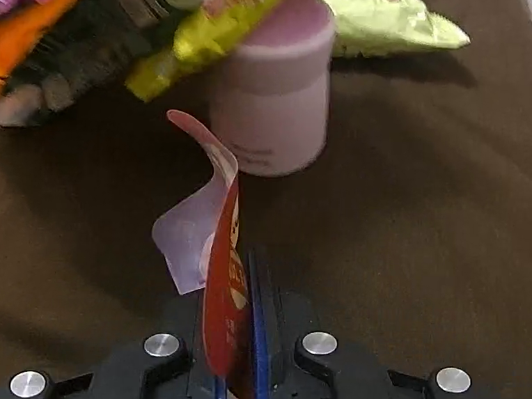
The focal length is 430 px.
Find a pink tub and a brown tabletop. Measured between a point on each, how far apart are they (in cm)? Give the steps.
Pink tub: at (276, 97), depth ≈ 15.5 cm
Brown tabletop: at (443, 243), depth ≈ 15.8 cm
Gap in the image plane ≈ 9.0 cm
Depth gap = 15.8 − 15.5 = 0.3 cm
Distance = √(gap in the image plane² + depth gap²) = √(9.0² + 0.3²) = 9.0 cm
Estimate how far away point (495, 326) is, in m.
0.133
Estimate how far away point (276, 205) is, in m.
0.175
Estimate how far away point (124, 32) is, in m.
0.153
